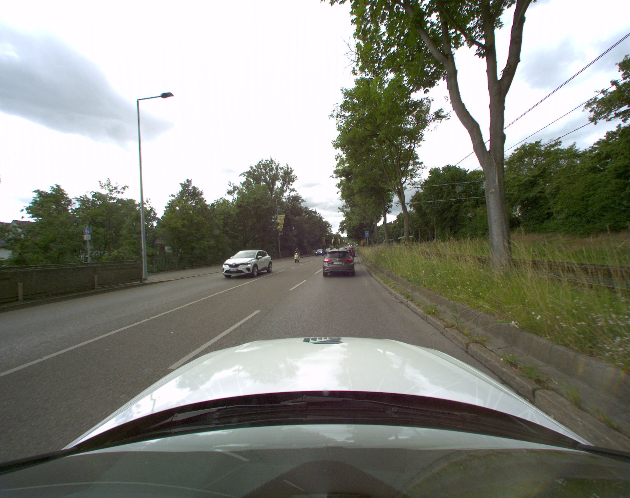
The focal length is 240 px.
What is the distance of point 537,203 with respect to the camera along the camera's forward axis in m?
22.0

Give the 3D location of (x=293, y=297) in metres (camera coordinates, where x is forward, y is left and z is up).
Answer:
(7.50, 0.84, -1.56)

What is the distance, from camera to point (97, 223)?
22.9 metres

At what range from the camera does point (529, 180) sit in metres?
22.0

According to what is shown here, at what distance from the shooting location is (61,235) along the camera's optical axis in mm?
14200

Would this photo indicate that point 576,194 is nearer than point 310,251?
Yes

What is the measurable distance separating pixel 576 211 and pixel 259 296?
23.2 meters

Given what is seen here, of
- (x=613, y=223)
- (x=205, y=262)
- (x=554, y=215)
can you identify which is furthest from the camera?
(x=205, y=262)

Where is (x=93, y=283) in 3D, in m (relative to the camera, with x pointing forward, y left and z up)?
(9.11, 8.73, -1.37)

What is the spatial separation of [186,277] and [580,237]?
27.1 meters

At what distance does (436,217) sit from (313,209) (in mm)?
39352

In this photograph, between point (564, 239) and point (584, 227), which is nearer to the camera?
point (584, 227)

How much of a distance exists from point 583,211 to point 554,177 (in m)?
6.99

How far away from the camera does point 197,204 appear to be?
30962 mm

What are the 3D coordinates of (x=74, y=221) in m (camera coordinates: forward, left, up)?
(16.39, 17.06, 1.76)

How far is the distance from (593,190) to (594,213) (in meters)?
1.77

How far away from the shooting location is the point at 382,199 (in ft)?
71.6

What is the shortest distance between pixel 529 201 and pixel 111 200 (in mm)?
39086

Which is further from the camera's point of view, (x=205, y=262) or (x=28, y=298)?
(x=205, y=262)

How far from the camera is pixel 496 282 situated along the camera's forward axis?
3840 mm

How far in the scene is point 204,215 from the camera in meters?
27.2

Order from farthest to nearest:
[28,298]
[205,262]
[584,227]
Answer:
[205,262] → [584,227] → [28,298]

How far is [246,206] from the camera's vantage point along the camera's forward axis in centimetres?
3570
